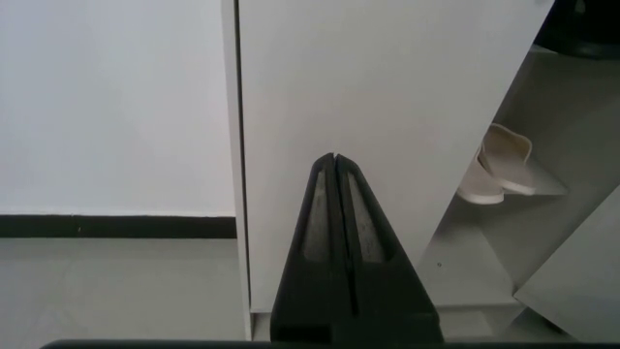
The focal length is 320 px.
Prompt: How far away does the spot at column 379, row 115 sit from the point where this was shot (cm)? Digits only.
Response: 20.6

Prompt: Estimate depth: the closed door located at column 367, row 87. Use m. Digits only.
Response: 0.193

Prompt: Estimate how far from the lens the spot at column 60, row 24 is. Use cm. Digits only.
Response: 35.3

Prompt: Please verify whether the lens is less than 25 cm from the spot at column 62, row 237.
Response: no

